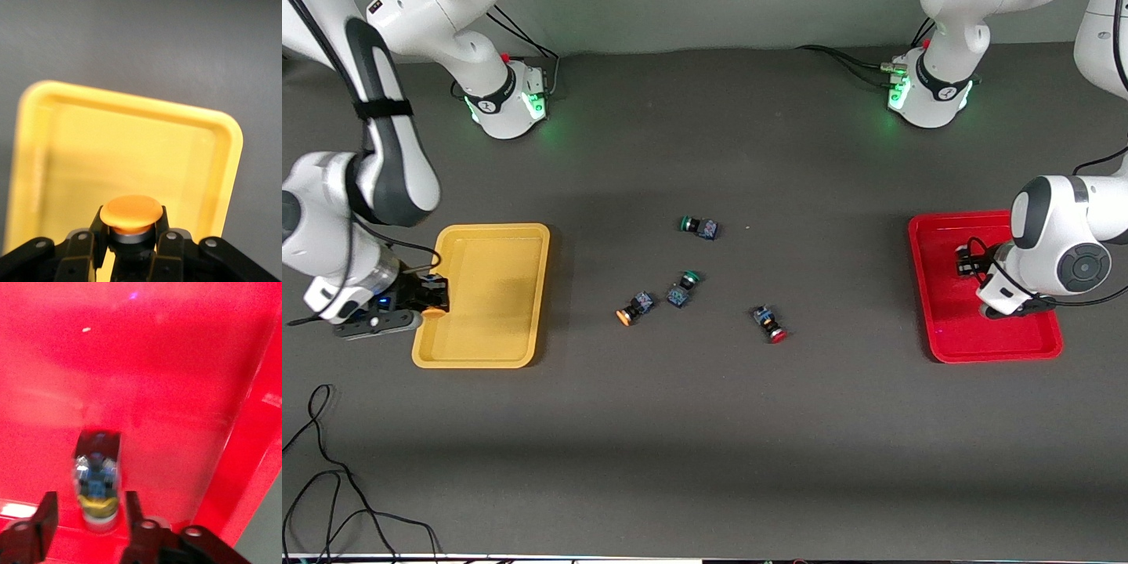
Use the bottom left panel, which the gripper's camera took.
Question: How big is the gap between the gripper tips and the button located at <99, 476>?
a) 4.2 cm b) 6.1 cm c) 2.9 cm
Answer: c)

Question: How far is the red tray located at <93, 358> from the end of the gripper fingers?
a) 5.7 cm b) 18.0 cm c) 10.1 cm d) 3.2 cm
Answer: c)

